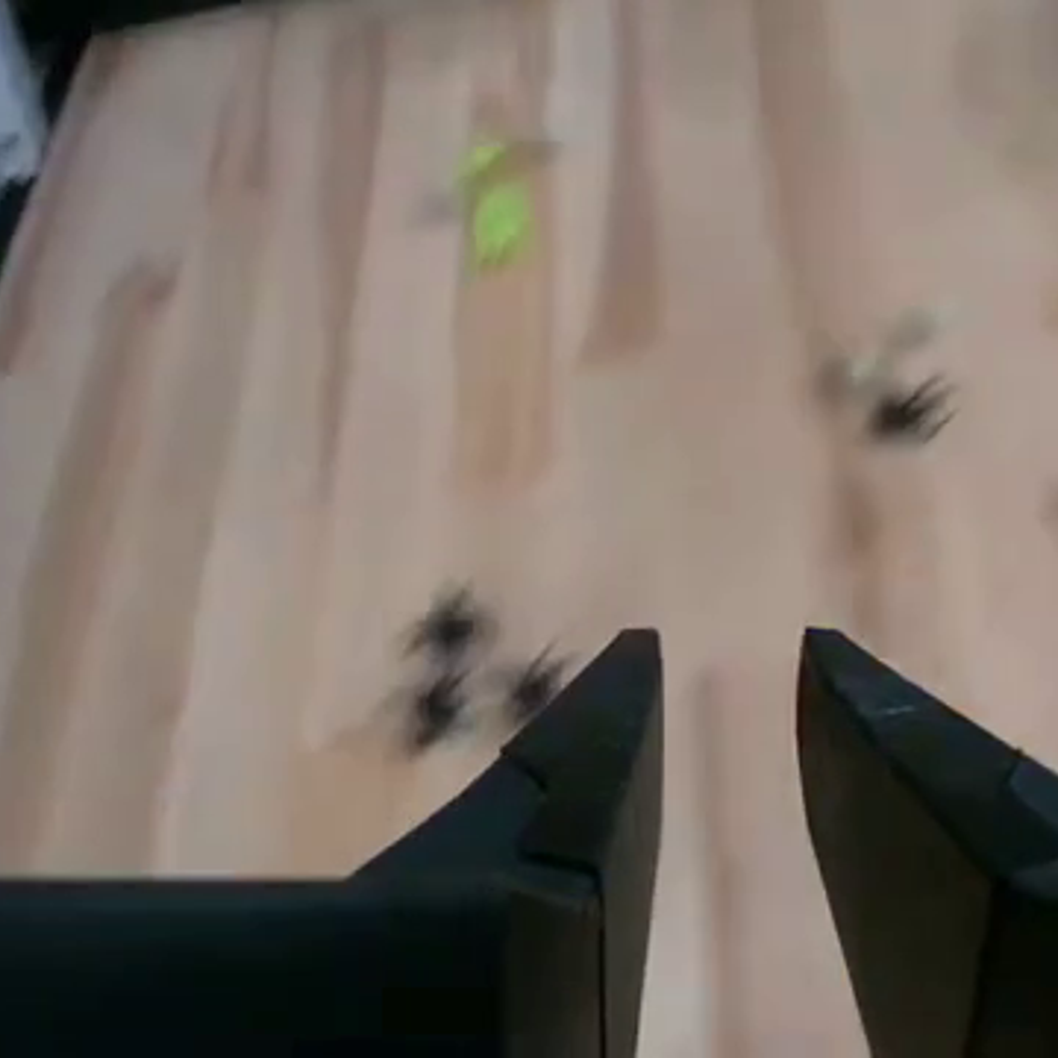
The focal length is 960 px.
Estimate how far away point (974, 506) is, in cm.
31.4
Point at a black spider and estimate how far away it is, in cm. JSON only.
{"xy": [915, 409], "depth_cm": 33.5}
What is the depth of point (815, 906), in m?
0.268
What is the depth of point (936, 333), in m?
0.348
